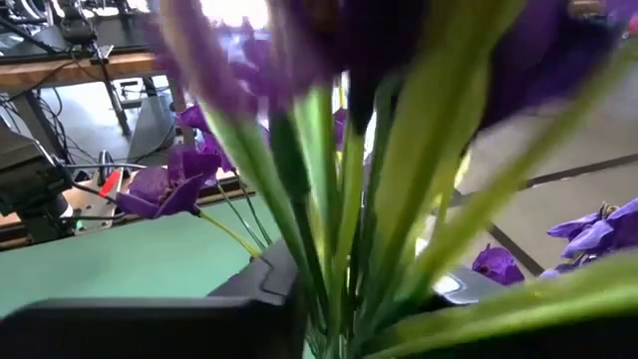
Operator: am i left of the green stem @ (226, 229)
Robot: nope
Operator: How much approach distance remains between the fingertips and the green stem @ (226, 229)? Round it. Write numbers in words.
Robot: thirty-five centimetres
